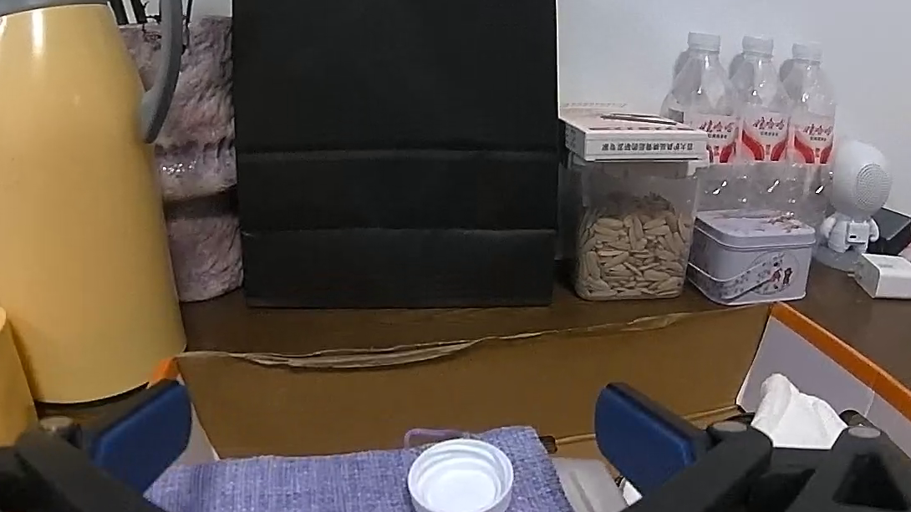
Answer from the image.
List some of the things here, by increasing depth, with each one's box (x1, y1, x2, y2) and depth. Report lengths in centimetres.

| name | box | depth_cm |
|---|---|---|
| clear plastic jar | [569, 155, 698, 301] | 47.0 |
| white robot figurine | [820, 140, 891, 253] | 50.0 |
| clear plastic bottle | [783, 43, 837, 164] | 50.6 |
| clear plastic bottle | [730, 37, 792, 162] | 51.8 |
| clear plastic bottle | [662, 33, 738, 163] | 52.3 |

